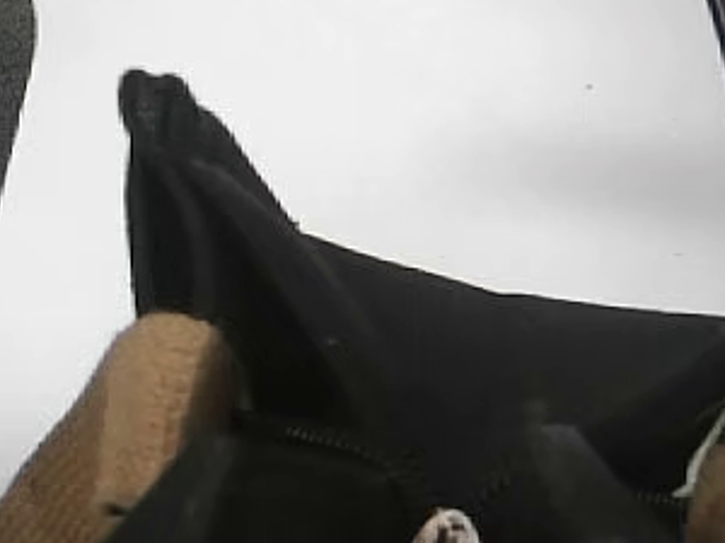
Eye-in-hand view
[INFO] the spot at pixel (32, 370) depth: 37.3 cm
[INFO] camera range to the spot at pixel (160, 240): 16.8 cm
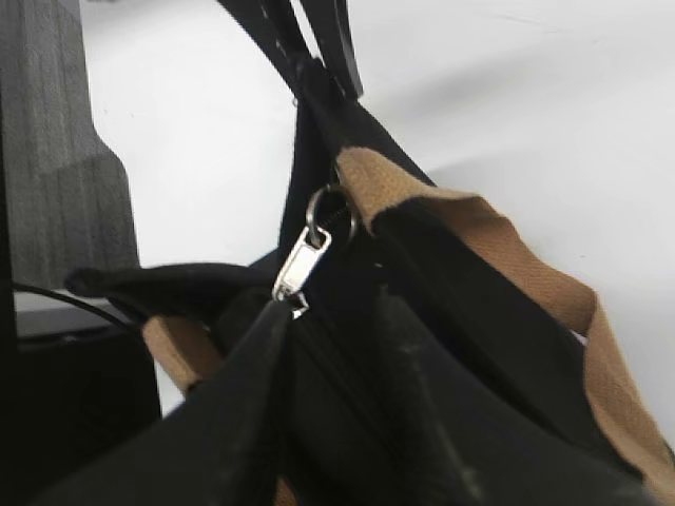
[INFO] the spot at pixel (51, 63) depth: 149.4 cm
[INFO] camera range to the spot at pixel (392, 386): 10.1 cm
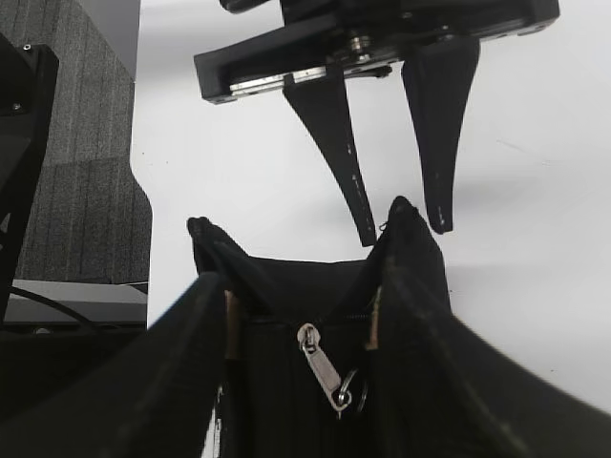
[INFO] the spot at pixel (579, 394) depth: 33.4 cm
[INFO] camera range to the spot at pixel (547, 241): 37.7 cm
